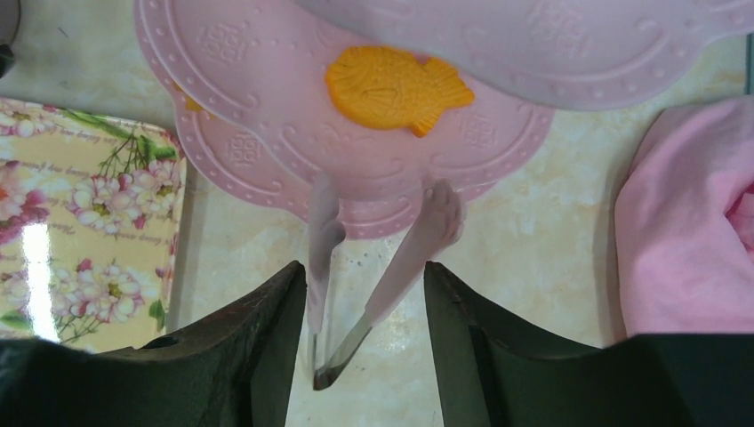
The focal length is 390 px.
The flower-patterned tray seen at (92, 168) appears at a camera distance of 0.233 m.
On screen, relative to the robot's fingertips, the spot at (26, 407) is lower.
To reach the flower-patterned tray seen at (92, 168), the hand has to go left.
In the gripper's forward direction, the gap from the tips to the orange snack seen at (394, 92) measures 0.055 m.
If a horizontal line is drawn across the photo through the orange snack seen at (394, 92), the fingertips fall below it.
